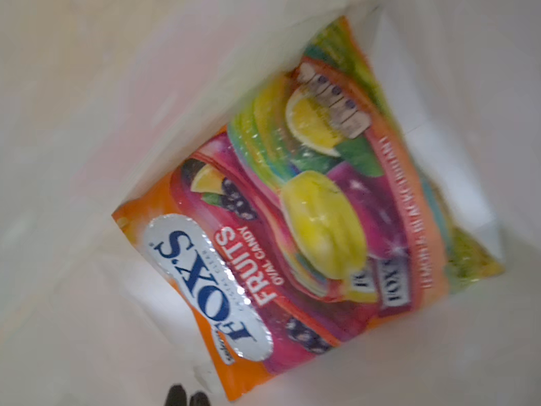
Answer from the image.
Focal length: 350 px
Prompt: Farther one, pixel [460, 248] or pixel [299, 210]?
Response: pixel [460, 248]

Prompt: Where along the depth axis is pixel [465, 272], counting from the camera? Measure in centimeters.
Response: 19.9

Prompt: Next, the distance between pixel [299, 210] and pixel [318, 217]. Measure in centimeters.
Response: 0.9

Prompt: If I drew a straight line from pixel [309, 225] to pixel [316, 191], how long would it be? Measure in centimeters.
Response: 1.5

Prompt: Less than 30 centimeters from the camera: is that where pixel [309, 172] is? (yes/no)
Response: Yes.

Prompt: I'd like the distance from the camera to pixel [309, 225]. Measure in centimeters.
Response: 17.1

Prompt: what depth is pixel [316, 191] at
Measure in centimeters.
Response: 17.0

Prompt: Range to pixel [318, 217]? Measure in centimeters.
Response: 17.1

